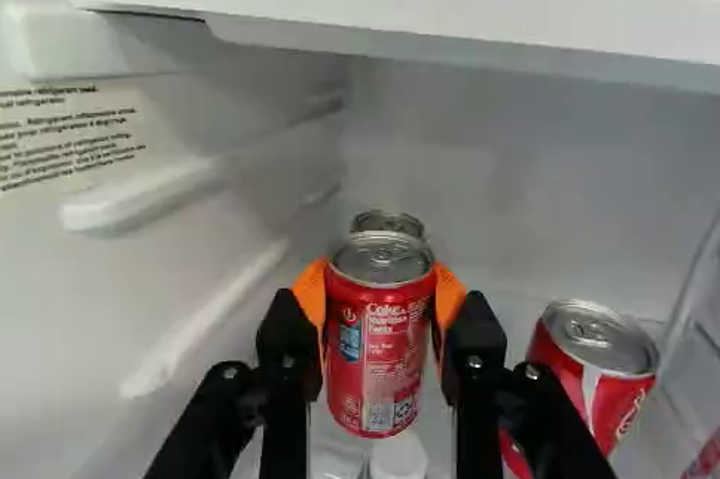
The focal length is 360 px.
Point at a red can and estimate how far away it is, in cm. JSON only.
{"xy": [381, 278], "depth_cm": 15.5}
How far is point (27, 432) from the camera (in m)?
0.116
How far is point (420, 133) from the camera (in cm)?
36.4
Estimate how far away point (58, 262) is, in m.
0.118
